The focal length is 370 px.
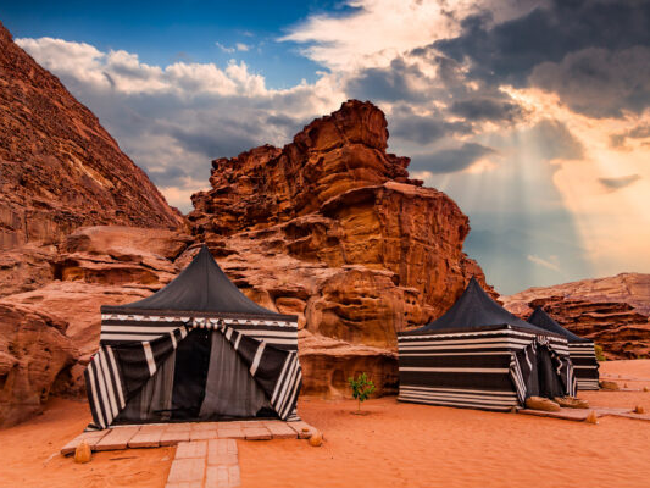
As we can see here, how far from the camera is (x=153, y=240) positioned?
27064 mm

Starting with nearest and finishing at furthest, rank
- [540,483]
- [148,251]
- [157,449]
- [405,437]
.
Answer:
[540,483], [157,449], [405,437], [148,251]

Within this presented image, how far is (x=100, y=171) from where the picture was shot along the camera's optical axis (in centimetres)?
5400

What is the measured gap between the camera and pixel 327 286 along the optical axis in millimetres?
19410

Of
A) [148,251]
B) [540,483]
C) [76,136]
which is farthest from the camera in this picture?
[76,136]

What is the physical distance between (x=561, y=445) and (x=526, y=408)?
15.2ft

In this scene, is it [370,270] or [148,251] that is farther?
[148,251]

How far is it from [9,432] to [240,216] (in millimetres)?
26784

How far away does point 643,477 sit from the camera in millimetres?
5667

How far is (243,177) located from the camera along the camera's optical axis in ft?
127

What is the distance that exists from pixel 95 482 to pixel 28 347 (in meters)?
6.83

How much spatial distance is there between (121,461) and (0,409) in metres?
5.09

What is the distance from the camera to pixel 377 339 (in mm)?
17753

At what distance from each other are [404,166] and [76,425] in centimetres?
3537

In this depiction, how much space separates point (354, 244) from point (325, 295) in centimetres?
530

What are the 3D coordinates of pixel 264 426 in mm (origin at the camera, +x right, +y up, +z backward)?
(-1331, -3954, -7952)

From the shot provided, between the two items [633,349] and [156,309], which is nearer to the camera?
[156,309]

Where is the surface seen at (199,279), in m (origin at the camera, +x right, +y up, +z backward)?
(-3.43, -0.98, -9.91)

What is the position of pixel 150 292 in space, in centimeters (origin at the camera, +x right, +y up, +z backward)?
(-838, -231, -1737)

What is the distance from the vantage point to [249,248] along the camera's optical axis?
26.2 m

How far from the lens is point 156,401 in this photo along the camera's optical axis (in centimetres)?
802

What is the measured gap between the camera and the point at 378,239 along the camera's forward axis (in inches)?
895

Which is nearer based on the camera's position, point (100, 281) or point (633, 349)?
point (100, 281)
